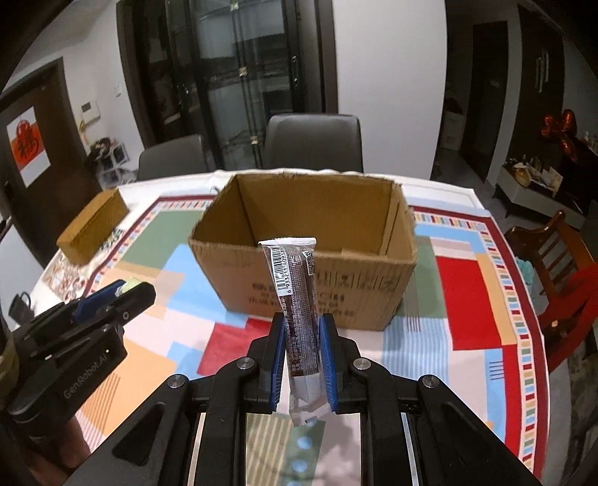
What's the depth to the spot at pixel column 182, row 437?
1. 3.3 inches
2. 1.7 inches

2. 1.7 inches

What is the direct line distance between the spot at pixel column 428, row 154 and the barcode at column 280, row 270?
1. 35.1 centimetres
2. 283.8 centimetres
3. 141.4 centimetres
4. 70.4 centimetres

3. 141.4 centimetres

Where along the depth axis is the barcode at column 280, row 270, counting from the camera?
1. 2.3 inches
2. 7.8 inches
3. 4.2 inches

3. 4.2 inches

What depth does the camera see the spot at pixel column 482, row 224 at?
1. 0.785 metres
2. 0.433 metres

2. 0.433 metres

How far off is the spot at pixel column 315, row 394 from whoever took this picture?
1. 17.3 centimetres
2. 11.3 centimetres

2. 11.3 centimetres

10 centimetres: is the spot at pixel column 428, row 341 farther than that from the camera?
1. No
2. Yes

2. Yes

